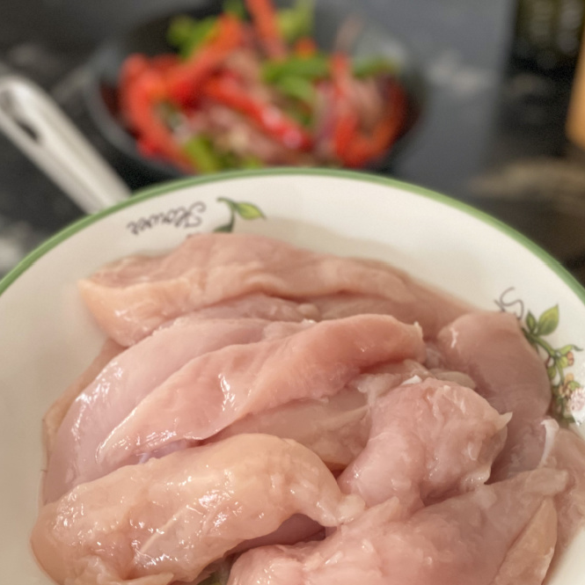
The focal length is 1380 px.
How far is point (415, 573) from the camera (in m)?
0.433
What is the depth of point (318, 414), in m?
0.468
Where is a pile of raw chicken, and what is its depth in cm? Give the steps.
Location: (310, 461)
Endpoints: (65, 394), (572, 533)
Size in the image = √((572 - 65)² + (533 - 394)²) = 526 px
Actual size ≈ 17.5 cm
Distance = focal length · actual size / size in the image = 1380 · 17.5 / 526 = 45.9 cm
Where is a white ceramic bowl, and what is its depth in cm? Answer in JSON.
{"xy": [67, 338], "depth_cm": 50.0}
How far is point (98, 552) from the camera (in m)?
0.443
